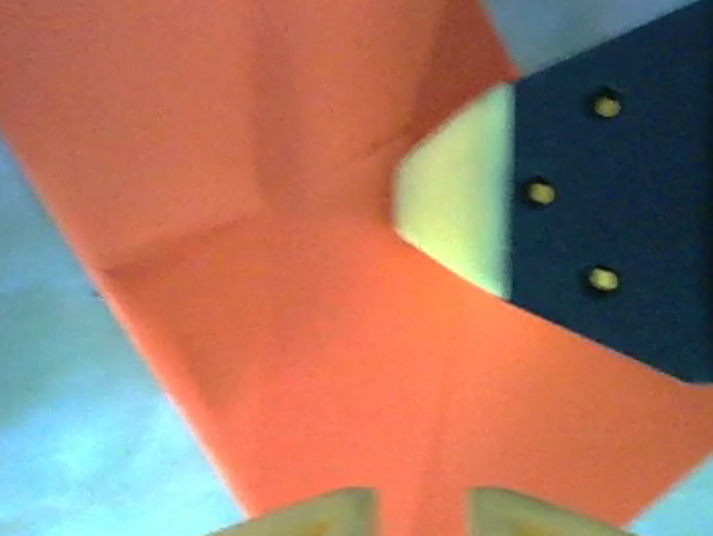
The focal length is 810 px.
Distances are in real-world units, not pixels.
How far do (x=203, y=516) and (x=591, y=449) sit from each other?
8.9cm

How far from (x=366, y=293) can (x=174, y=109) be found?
0.170 ft

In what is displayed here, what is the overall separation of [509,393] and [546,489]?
0.98 inches

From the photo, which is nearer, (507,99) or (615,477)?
(507,99)

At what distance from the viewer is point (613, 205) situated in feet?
0.40

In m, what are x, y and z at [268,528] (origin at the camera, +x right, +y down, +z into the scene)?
(-0.009, 0.026, 0.081)

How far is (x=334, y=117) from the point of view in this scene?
161mm

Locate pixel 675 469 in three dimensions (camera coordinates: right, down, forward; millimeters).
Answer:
(78, 49, 194)

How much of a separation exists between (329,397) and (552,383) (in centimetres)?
5.3

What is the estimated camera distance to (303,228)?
0.523 ft

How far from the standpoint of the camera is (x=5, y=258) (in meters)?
0.14

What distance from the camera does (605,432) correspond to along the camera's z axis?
0.612 ft

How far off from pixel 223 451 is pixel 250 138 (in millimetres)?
60

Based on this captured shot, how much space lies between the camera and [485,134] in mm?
132

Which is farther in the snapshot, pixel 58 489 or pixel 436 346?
pixel 436 346

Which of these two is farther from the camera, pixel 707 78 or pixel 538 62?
pixel 538 62

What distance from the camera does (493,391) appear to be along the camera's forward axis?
17.6cm

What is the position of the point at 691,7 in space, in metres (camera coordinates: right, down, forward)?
(0.050, -0.039, 0.115)

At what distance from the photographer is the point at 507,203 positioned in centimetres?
13.0

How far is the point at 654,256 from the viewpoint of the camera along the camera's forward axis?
0.390 feet

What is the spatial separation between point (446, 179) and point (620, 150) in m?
0.03

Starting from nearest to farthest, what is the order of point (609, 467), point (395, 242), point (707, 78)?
1. point (707, 78)
2. point (395, 242)
3. point (609, 467)

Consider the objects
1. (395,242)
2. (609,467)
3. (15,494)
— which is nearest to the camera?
(15,494)
